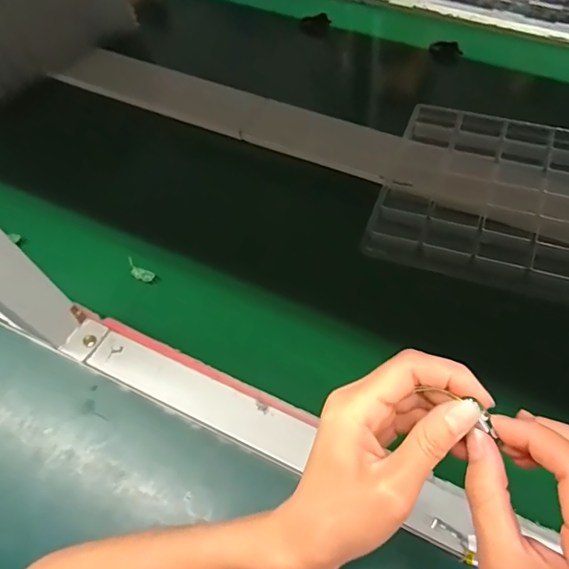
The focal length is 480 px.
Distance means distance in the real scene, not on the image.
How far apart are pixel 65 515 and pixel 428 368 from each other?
34.1cm

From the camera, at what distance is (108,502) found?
40.9cm

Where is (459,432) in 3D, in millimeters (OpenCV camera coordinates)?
(85, 71, 218)

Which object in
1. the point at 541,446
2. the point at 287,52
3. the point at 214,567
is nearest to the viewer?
the point at 541,446

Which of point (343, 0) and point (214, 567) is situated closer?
point (214, 567)

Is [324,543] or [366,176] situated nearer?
[324,543]

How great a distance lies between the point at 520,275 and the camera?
0.462 meters

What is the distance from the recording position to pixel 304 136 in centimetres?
63.5

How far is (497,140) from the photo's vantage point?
558 millimetres

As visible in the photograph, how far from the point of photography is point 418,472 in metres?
0.211

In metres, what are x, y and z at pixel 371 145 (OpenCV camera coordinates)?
(0.111, -0.173, 0.588)

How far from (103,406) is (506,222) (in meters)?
0.442

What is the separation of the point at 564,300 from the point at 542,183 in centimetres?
13.9

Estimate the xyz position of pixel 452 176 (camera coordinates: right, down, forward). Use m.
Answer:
(0.196, -0.125, 0.533)

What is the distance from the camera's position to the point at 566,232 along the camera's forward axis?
46.5 cm

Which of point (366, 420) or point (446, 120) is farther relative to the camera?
point (446, 120)

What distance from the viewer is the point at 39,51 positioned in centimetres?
70.0

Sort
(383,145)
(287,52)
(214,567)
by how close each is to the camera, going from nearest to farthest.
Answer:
(214,567), (383,145), (287,52)

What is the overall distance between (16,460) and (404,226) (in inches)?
16.66

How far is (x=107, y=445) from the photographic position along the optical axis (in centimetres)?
44.0

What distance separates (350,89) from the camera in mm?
942

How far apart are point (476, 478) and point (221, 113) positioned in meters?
0.583

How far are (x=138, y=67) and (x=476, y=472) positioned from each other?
71.9cm
